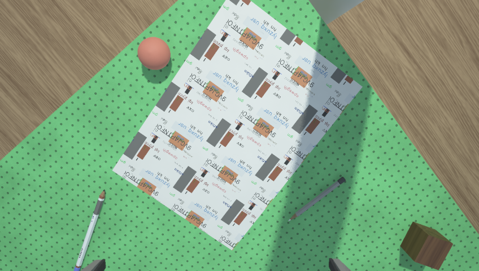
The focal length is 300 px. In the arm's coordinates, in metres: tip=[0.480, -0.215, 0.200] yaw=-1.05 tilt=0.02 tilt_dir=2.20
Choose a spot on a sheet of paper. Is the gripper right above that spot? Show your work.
Sheet of paper: at (235, 122)
Going straight down, the gripper lands at: (236, 136)
Gap right in the image ≈ 0.000 m
Gap up in the image ≈ 0.020 m
Image right, in the arm's axes = (cos(yaw), sin(yaw)) = (cos(-1.05), sin(-1.05)) = (0.498, -0.867)
Image up, in the arm's axes = (-sin(yaw), cos(yaw)) = (0.867, 0.498)
Move = gap right × image right + gap up × image up = 0.000 × (0.498, -0.867) + 0.020 × (0.867, 0.498) = (0.017, 0.010) m
New position = tip + move = (0.480, -0.215) + (0.017, 0.010) = (0.497, -0.205) m
Distance to move = √(0.017² + 0.010²) = 0.01972 m
Lined up (within 0.02 m)? 0.01972 < 0.02, so yes
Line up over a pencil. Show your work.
Pencil: at (318, 197)
Going straight down, the gripper lands at: (236, 136)
Gap right in the image ≈ 0.115 m
Gap up in the image ≈ -0.087 m
Image right, in the arm's axes = (cos(yaw), sin(yaw)) = (cos(-1.05), sin(-1.05)) = (0.498, -0.867)
Image up, in the arm's axes = (-sin(yaw), cos(yaw)) = (0.867, 0.498)
Move = gap right × image right + gap up × image up = 0.115 × (0.498, -0.867) + (-0.087) × (0.867, 0.498) = (-0.018, -0.143) m
New position = tip + move = (0.480, -0.215) + (-0.018, -0.143) = (0.462, -0.358) m
Distance to move = √((-0.018)² + (-0.143)²) = 0.144 m
Lined up before moving (within 0.02 m)? 0.144 ≥ 0.02, so no
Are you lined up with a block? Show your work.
Block: at (426, 245)
Going straight down, the gripper lands at: (236, 136)
Gap right in the image ≈ 0.251 m
Gap up in the image ≈ -0.141 m
Image right, in the arm's axes = (cos(yaw), sin(yaw)) = (cos(-1.05), sin(-1.05)) = (0.498, -0.867)
Image up, in the arm's axes = (-sin(yaw), cos(yaw)) = (0.867, 0.498)
Move = gap right × image right + gap up × image up = 0.251 × (0.498, -0.867) + (-0.141) × (0.867, 0.498) = (0.003, -0.288) m
New position = tip + move = (0.480, -0.215) + (0.003, -0.288) = (0.483, -0.503) m
Distance to move = √(0.003² + (-0.288)²) = 0.288 m
Lined up (within 0.02 m)? 0.288 ≥ 0.02, so no
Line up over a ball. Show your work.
Ball: at (153, 53)
Going straight down, the gripper lands at: (236, 136)
Gap right in the image ≈ -0.096 m
Gap up in the image ≈ 0.109 m
Image right, in the arm's axes = (cos(yaw), sin(yaw)) = (cos(-1.05), sin(-1.05)) = (0.498, -0.867)
Image up, in the arm's axes = (-sin(yaw), cos(yaw)) = (0.867, 0.498)
Move = gap right × image right + gap up × image up = -0.096 × (0.498, -0.867) + 0.109 × (0.867, 0.498) = (0.047, 0.138) m
New position = tip + move = (0.480, -0.215) + (0.047, 0.138) = (0.527, -0.077) m
Distance to move = √(0.047² + 0.138²) = 0.146 m
Lined up before moving (within 0.02 m)? 0.146 ≥ 0.02, so no
